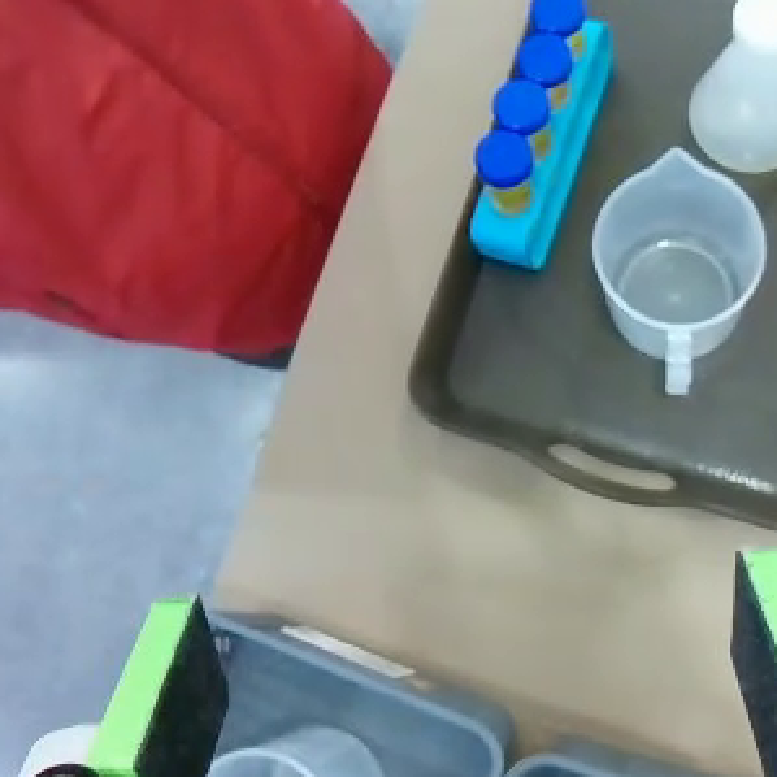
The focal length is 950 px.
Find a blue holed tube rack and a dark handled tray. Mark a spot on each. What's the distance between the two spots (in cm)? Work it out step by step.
Blue holed tube rack: pixel (549, 102), depth ≈ 54.4 cm
Dark handled tray: pixel (526, 367), depth ≈ 62.5 cm
Offset across the image ≈ 16.0 cm
Depth offset = 62.5 - 54.4 = 8.1 cm
Straight-line distance = sqrt(offset across the image^2 + depth offset^2) = sqrt(16.0^2 + 8.1^2) = 17.9 cm
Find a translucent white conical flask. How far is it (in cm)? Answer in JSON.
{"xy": [752, 113], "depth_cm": 55.0}
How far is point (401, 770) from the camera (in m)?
0.58
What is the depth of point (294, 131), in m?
0.71
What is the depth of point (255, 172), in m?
0.69
